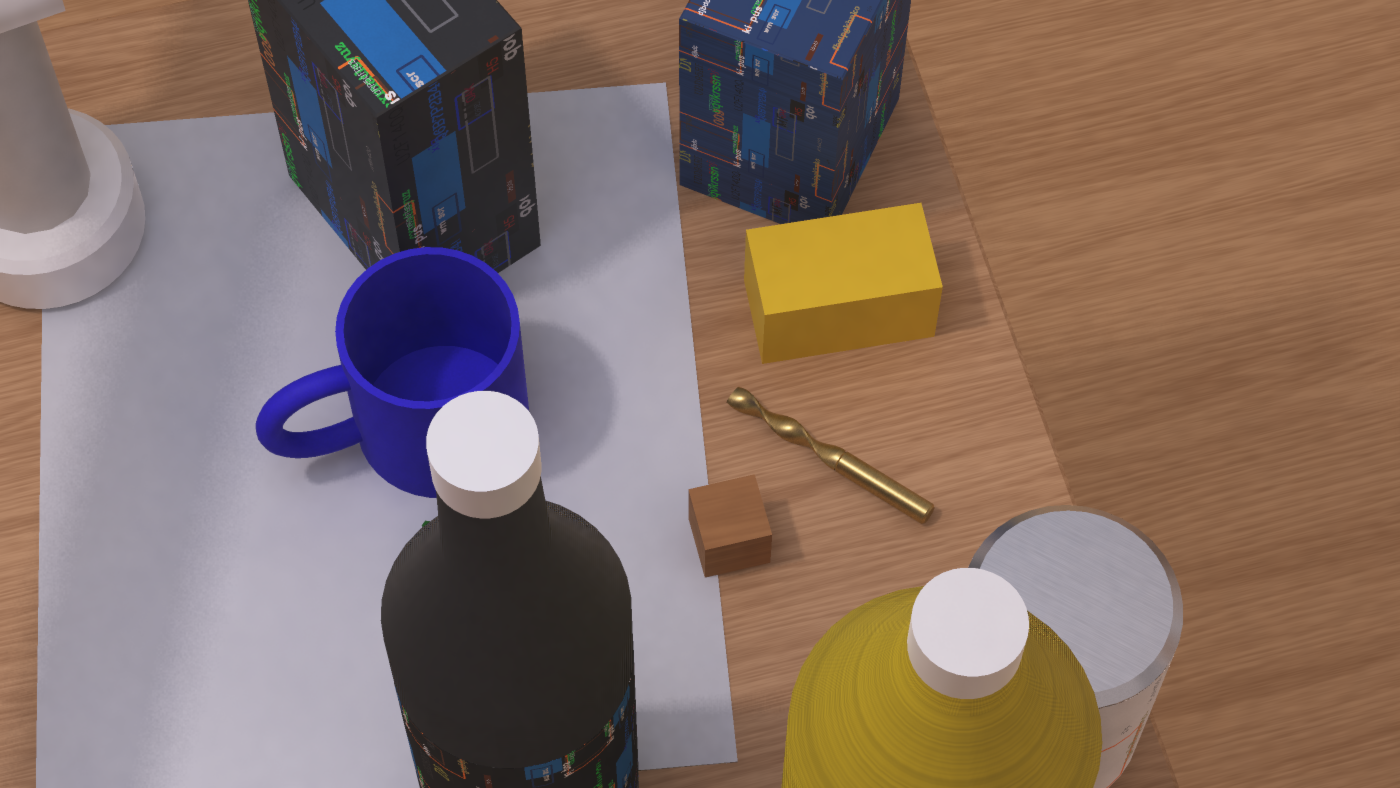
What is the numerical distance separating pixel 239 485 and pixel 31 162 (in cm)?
14.4

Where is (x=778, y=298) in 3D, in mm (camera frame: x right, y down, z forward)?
(30, -36, 1076)

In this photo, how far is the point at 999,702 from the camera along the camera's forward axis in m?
0.74

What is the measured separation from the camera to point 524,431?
2.485 feet

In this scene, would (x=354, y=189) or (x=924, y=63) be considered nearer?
(x=354, y=189)

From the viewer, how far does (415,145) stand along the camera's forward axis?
100.9cm

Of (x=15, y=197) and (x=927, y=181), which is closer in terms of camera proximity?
(x=15, y=197)

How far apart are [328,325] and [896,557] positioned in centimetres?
24.1

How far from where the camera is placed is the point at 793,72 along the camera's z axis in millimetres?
1039

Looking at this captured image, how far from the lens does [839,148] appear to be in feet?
3.53

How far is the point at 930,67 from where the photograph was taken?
2.12 metres

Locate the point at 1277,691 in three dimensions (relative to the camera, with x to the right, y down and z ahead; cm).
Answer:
(38.7, 19.9, 189.8)

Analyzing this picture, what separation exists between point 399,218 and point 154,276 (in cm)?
13.6

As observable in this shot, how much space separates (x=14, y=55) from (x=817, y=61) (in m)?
0.29

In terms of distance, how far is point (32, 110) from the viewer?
102.9 cm

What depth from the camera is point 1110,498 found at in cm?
196.3
